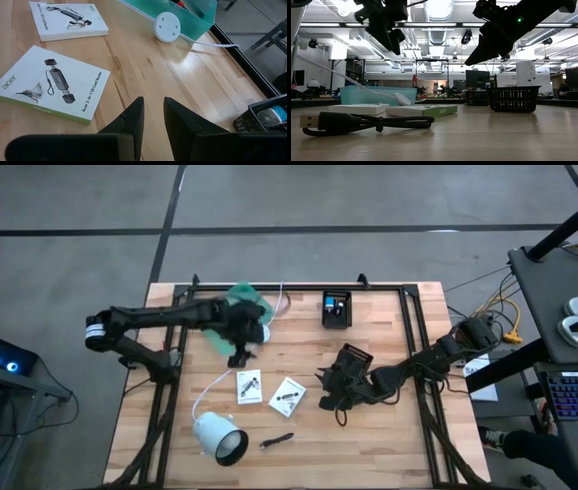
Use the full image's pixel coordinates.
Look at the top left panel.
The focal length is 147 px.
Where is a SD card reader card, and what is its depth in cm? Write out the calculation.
Pixel: (54, 85)
Edge pixels: (9, 70), (99, 101)
Span in the image = √((99 - 9)² + (101 - 70)²) = 95 px
True span ≈ 11.5 cm
Distance = focal length · true span / span in the image = 147 · 11.5 / 95 = 17.8 cm
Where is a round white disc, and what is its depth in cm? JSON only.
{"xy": [167, 27], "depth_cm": 33.3}
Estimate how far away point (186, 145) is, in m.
0.068
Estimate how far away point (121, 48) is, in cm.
28.7
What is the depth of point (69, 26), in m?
0.253
